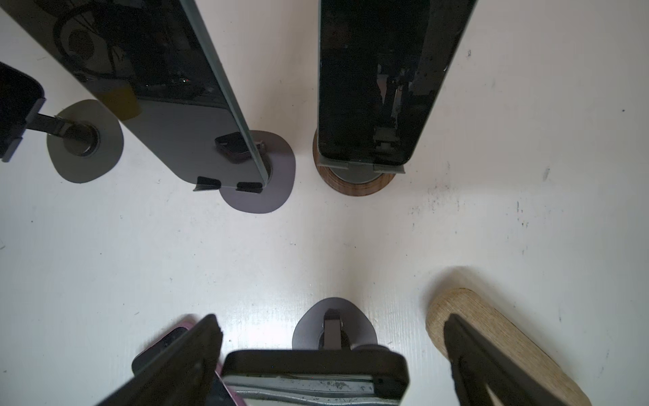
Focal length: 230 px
Find the depth of the point at [226, 367]. (in mm)
89 mm
How far away does the point at [565, 118] sit from the point where this was shot (mm)?
238 mm
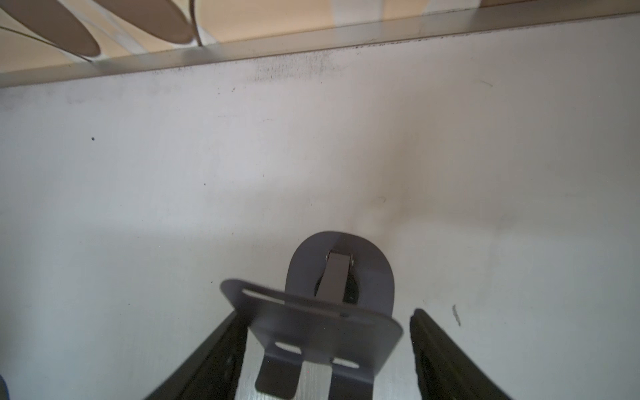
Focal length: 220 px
Find the depth of the point at [456, 362]. (in mm)
68 mm
How far away does the point at [184, 216] sit from the point where this was shot (mm)?
198 mm
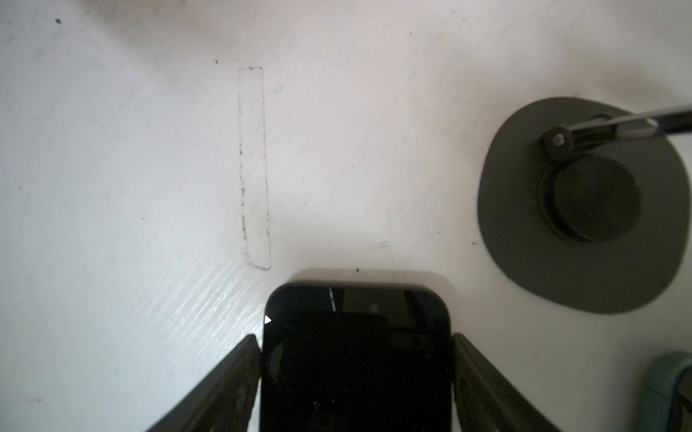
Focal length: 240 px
Find the depth of the point at [235, 360]. (in mm)
80 mm
How far away does the point at [525, 31] sit from the point where this was shot (mm)?
110 mm
